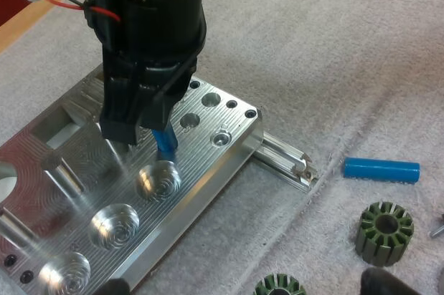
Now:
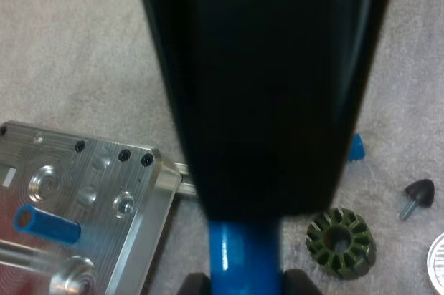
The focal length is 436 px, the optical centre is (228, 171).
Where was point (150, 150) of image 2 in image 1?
[254, 108]
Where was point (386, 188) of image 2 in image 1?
[425, 211]
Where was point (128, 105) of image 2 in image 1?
[228, 77]
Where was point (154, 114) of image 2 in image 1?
[248, 91]
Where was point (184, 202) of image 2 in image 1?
[253, 165]
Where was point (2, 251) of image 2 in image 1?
hidden
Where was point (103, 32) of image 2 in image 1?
[224, 17]
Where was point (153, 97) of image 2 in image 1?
[251, 79]
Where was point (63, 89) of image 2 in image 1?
hidden
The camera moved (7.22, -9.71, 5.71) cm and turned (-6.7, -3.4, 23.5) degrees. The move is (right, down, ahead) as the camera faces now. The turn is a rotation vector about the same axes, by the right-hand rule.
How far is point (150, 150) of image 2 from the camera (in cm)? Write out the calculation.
Match in image 1: (254, 108)
Lens distortion: small
With the camera's turn undone = (254, 108) rotated by (6.7, 3.4, -23.5) degrees = (242, 45)
Disparity in y = 45 - 150 = -105 px
Pixels from centre = 45 - 171 = -126 px
Depth = (focal length · move down - pixels from centre · move ahead) / disparity = (436 · (-9.71) - (-126) · 5.71) / (-105) = (-4233.56 - (-719.46)) / (-105) = -3514.1 / (-105) = 33.5 cm
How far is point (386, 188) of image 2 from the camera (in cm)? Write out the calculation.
Match in image 1: (425, 211)
Lens distortion: small
With the camera's turn undone = (425, 211) rotated by (6.7, 3.4, -23.5) degrees = (447, 72)
Disparity in y = 72 - 188 = -116 px
Pixels from centre = 72 - 171 = -99 px
Depth = (focal length · move down - pixels from centre · move ahead) / disparity = (436 · (-9.71) - (-99) · 5.71) / (-116) = (-4233.56 - (-565.29)) / (-116) = -3668.27 / (-116) = 31.6 cm
